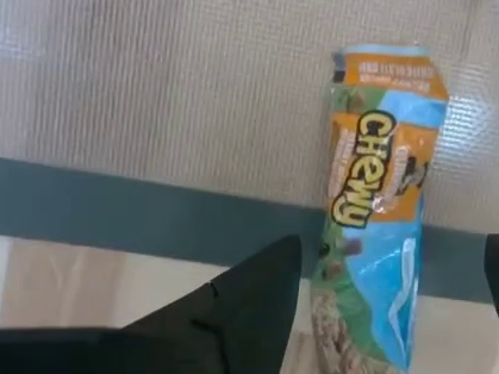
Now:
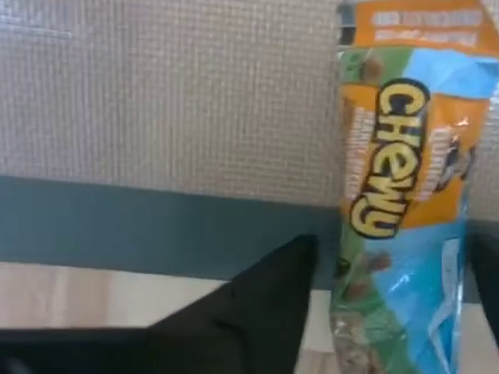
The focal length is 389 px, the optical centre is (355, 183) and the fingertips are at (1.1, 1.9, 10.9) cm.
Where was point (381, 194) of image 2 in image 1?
[357, 193]
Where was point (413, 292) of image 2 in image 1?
[378, 279]
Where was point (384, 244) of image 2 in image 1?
[357, 233]
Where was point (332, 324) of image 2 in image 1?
[311, 305]
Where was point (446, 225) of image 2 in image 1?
[404, 223]
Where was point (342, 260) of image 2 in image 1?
[324, 244]
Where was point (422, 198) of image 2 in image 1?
[386, 198]
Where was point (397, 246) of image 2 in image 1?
[367, 236]
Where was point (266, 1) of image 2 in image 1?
[278, 47]
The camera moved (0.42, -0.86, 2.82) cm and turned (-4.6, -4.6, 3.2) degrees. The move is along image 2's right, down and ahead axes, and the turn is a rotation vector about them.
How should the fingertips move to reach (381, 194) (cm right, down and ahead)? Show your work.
In image 1: (357, 193)
Lens distortion: small
With the camera's turn undone = (357, 193) rotated by (4.6, 4.6, -3.2) degrees = (388, 161)
Disparity in y = 161 - 194 = -33 px
Pixels from centre = 161 - 183 = -22 px
Depth = (focal length · move down - pixels from centre · move ahead) / disparity = (389 · (-0.86) - (-22) · 2.82) / (-33) = (-334.54 - (-62.04)) / (-33) = -272.5 / (-33) = 8.3 cm
Right of the camera = (x - centre x) · depth / focal length = (381 - 355) · 8.3 / 389 = 0.6 cm
Down from the camera = (y - centre y) · depth / focal length = (194 - 183) · 8.3 / 389 = 0.2 cm
Offset = (right, down, depth) - fingertips = (0.6, 0.2, 8.3) - (1.1, 1.9, 10.9) = (-0.5, -1.7, -2.6) cm
Between the fingers? no
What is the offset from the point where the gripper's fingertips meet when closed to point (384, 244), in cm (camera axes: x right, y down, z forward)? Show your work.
In image 1: (357, 233)
Lens distortion: small
With the camera's turn undone = (357, 233) rotated by (4.6, 4.6, -3.2) degrees = (390, 201)
Disparity in y = 201 - 244 = -43 px
Pixels from centre = 201 - 183 = 18 px
Depth = (focal length · move down - pixels from centre · move ahead) / disparity = (389 · (-0.86) - 18 · 2.82) / (-43) = (-334.54 - 50.76) / (-43) = -385.3 / (-43) = 9.0 cm
Right of the camera = (x - centre x) · depth / focal length = (384 - 355) · 9.0 / 389 = 0.7 cm
Down from the camera = (y - centre y) · depth / focal length = (244 - 183) · 9.0 / 389 = 1.4 cm
Offset = (right, down, depth) - fingertips = (0.7, 1.4, 9.0) - (1.1, 1.9, 10.9) = (-0.4, -0.5, -1.9) cm
Between the fingers? maybe
